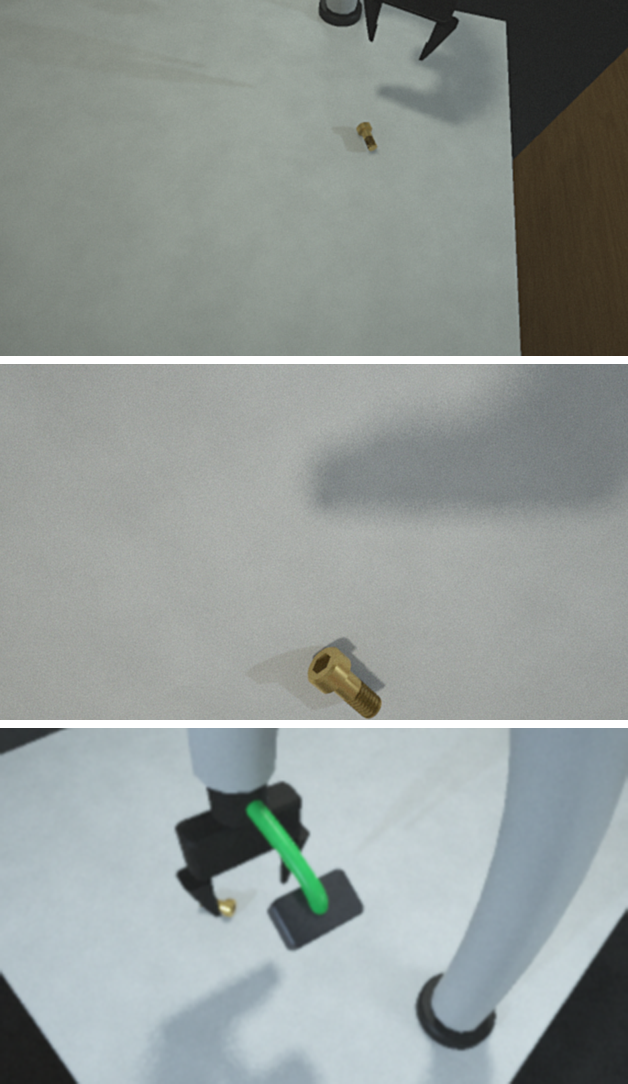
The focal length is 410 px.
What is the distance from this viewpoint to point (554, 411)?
190 mm

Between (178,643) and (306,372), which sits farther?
(178,643)

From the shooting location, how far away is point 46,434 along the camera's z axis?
0.636 ft

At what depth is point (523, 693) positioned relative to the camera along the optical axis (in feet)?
0.858

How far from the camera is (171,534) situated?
215 millimetres

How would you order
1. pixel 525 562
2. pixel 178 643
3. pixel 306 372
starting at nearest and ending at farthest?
pixel 306 372 → pixel 525 562 → pixel 178 643

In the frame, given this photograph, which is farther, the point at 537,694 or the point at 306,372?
the point at 537,694

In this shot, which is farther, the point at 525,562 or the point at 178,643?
the point at 178,643

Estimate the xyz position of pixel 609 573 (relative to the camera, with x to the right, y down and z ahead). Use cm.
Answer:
(16.1, 1.7, 22.6)

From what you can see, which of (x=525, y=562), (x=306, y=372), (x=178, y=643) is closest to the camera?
(x=306, y=372)

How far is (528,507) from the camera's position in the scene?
0.210 metres

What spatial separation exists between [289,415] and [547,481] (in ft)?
0.427

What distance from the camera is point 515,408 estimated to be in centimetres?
19.0

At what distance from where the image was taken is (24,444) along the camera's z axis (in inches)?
7.70

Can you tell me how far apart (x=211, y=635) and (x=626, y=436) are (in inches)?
9.34

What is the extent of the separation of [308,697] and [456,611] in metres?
0.107

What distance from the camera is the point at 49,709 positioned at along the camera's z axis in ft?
0.875

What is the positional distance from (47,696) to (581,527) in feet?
1.082

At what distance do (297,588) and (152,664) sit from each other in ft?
0.343

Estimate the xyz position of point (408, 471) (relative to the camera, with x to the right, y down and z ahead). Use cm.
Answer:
(4.6, -3.4, 20.2)

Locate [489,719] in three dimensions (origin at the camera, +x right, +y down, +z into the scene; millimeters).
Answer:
(115, 116, 271)

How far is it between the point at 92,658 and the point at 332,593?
152mm

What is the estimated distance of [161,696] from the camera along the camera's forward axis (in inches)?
10.33
